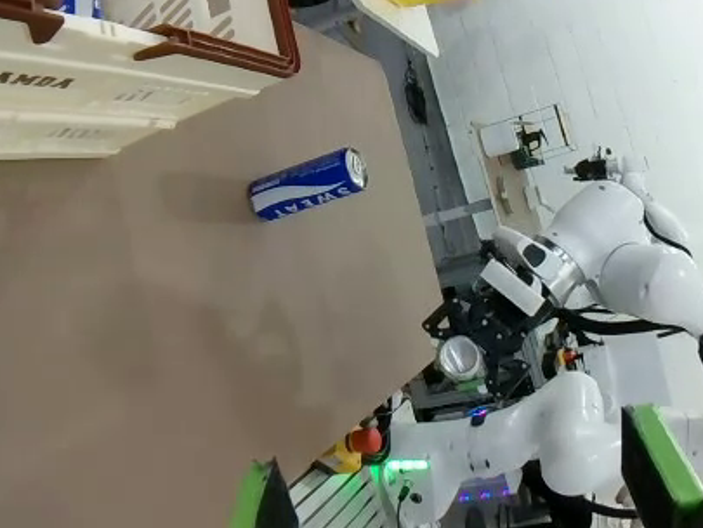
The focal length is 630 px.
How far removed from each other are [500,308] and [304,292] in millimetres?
251

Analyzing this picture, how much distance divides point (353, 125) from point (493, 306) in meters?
0.500

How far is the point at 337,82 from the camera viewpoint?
108.5 cm

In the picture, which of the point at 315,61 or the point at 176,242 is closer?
the point at 176,242

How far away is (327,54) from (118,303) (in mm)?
708

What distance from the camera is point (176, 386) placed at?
0.552m

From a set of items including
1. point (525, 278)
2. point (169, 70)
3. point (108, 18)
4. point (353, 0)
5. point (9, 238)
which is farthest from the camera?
point (353, 0)

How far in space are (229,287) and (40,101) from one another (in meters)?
0.349

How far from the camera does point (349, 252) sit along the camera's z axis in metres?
0.964

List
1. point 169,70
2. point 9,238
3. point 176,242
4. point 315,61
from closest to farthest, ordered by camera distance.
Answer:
point 169,70, point 9,238, point 176,242, point 315,61

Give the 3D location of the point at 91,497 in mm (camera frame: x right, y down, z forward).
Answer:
(-199, 175, 426)

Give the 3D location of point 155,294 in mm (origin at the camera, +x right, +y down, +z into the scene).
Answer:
(-180, 28, 558)

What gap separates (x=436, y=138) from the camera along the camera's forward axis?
440.8 cm

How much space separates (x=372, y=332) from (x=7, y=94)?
28.69 inches

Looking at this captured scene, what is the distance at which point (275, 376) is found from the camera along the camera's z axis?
70.7 cm

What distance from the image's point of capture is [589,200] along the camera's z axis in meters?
0.762

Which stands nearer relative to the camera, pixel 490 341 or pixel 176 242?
pixel 176 242

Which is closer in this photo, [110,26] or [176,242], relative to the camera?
[110,26]

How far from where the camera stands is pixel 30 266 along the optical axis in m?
0.432

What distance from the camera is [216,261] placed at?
0.655 m

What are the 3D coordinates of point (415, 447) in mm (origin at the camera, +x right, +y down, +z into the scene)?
(112, 334, 1109)

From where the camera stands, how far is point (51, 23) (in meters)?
0.250

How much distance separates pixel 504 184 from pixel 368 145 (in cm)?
165.1
